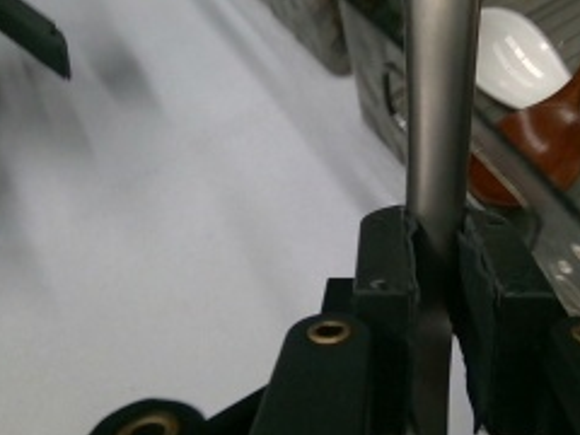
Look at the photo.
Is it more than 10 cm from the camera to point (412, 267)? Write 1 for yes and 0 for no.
0
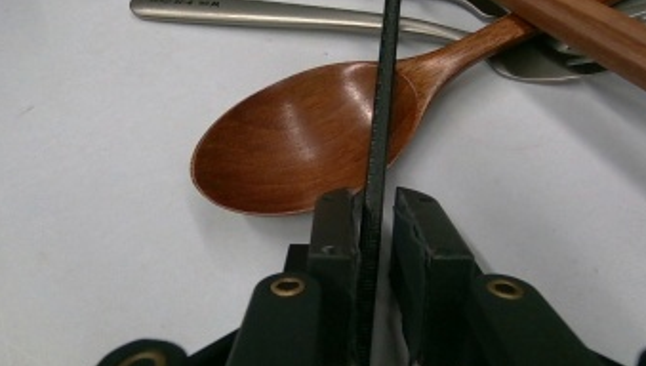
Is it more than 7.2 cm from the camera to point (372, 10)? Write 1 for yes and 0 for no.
1
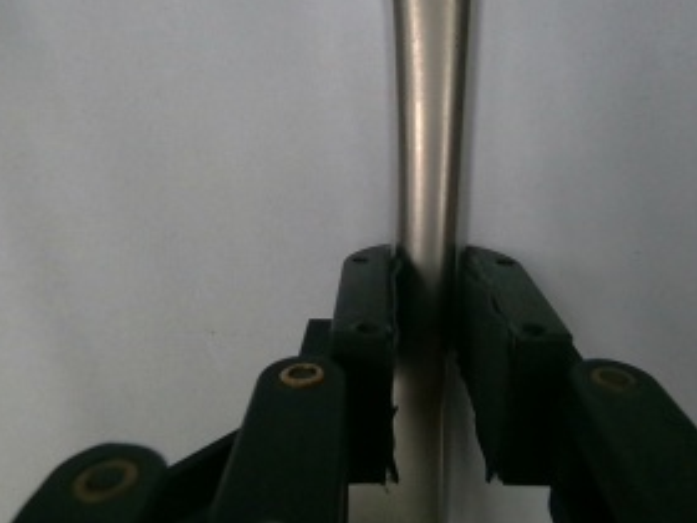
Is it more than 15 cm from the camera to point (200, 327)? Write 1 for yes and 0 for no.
0
